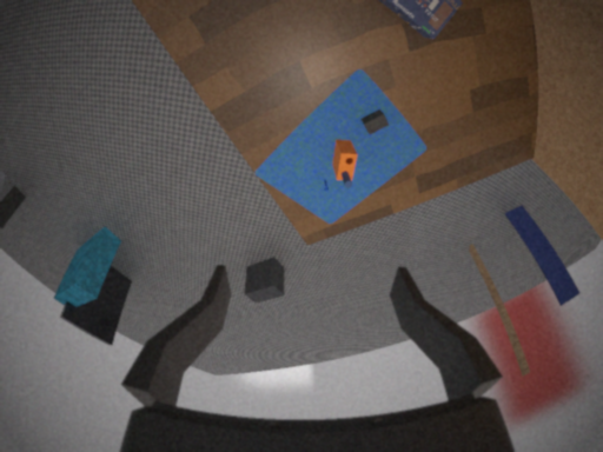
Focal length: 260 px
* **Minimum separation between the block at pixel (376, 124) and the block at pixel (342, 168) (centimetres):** 4 cm
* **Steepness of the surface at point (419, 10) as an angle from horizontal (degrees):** 0°
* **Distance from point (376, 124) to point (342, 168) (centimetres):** 11 cm
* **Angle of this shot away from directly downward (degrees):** 45°
